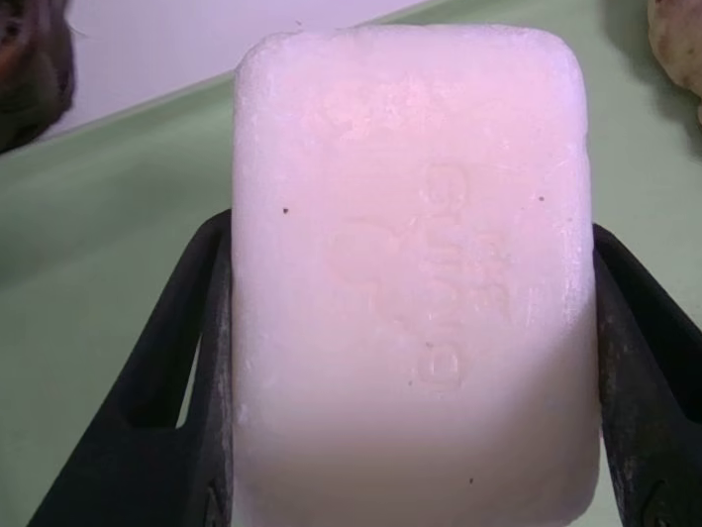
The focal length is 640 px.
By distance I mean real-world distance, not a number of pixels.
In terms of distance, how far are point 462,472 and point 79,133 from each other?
0.187 m

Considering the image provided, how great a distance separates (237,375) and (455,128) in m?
0.057

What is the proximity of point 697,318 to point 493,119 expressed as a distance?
156 millimetres

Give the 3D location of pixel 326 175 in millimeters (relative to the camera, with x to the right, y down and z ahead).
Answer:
(-4, -15, 110)

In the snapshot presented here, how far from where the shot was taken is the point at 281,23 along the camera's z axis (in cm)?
25.0

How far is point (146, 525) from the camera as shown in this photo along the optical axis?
72mm

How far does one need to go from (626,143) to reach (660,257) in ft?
0.148

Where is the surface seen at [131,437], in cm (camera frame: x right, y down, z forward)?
(-2.8, 2.2, 8.2)

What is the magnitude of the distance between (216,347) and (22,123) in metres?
0.159

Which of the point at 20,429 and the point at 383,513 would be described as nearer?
the point at 383,513

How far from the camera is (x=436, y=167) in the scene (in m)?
0.110

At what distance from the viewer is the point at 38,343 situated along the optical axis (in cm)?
22.1

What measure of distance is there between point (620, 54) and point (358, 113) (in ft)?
0.593

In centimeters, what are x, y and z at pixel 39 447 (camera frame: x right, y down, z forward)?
(-10.4, 6.1, 21.3)

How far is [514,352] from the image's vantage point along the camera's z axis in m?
0.107

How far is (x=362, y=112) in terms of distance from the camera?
0.111 metres

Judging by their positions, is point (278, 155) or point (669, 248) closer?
point (278, 155)

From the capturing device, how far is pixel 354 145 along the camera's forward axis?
0.111 metres

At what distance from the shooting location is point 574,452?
0.107m

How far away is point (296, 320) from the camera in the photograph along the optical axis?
0.108m
